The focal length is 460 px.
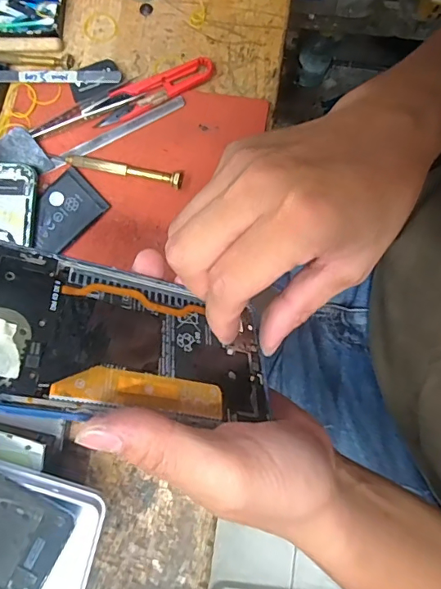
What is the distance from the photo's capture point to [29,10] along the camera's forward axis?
0.354 meters

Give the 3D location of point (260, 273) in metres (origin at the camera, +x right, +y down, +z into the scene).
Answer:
(0.017, -0.011, 0.198)

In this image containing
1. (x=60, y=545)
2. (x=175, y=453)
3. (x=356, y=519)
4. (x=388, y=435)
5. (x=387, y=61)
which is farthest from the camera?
(x=387, y=61)

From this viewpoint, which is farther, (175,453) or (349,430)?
(349,430)

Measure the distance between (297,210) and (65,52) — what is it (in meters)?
0.288

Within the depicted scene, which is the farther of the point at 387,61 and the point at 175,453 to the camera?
the point at 387,61

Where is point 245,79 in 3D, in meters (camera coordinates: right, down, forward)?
(0.020, -0.173, 0.350)

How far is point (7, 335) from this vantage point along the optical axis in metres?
0.190

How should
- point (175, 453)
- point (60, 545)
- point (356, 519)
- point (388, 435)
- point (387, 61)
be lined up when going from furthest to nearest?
point (387, 61), point (388, 435), point (60, 545), point (356, 519), point (175, 453)

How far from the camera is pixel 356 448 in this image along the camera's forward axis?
0.490m

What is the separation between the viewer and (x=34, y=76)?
0.342 m

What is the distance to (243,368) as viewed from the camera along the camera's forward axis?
0.807 ft

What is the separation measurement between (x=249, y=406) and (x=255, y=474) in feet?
0.150

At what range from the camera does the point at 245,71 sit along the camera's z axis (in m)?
0.352

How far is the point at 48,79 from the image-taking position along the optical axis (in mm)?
342

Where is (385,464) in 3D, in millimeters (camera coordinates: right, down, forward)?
(158, 159, 481)

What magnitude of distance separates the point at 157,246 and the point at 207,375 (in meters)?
0.141

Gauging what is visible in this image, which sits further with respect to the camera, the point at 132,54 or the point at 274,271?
the point at 132,54

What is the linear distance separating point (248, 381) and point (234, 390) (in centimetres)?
1.1

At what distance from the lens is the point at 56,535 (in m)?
0.297

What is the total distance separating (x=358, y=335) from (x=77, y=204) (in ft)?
0.956

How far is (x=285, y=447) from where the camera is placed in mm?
206

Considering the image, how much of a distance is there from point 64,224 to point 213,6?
0.708 ft
